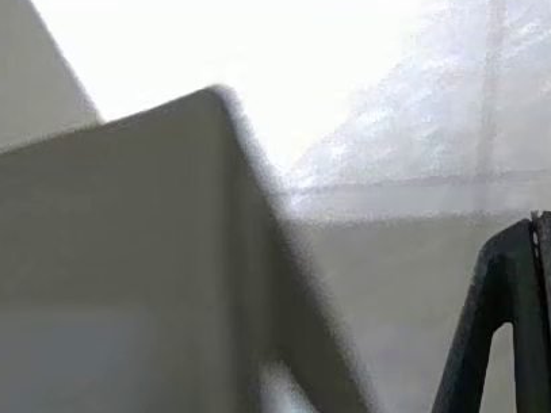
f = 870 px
which is nearer, pixel (274,2) or pixel (333,114) pixel (333,114)
depth check: pixel (19,115) beyond pixel (80,363)? Answer yes or no. yes
What is the distance between pixel (130,264) and pixel (80,363), measured point to point (millimeters)? No need to be exact. about 55 mm
Which of pixel (130,264) or pixel (100,34) is the shorter distance from the camera? pixel (130,264)
What's the 3D distance pixel (274,2) to pixel (23,87) (millimeters)? No need to be exact. about 701 mm
What's the z-distance of pixel (23,87) from the camera (millimeters)? No need to be exact. about 1135 mm
